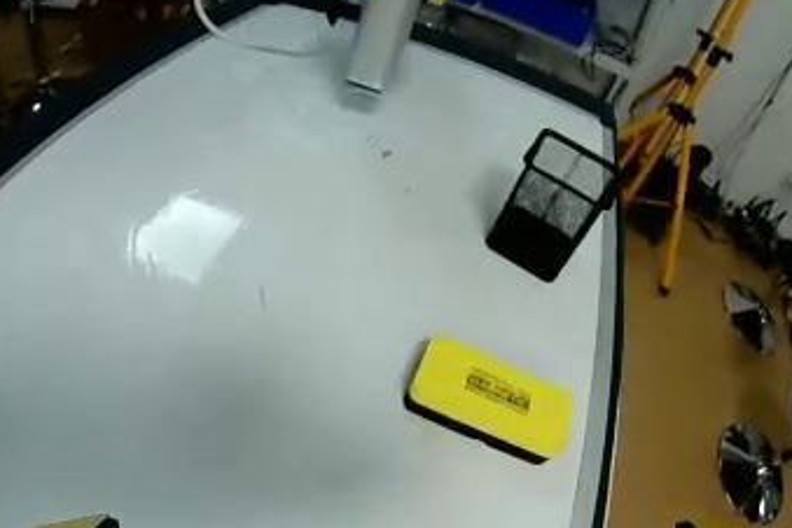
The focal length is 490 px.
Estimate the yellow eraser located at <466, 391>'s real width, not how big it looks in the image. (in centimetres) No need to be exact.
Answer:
5 centimetres.
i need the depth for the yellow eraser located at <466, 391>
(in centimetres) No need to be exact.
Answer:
31 centimetres.
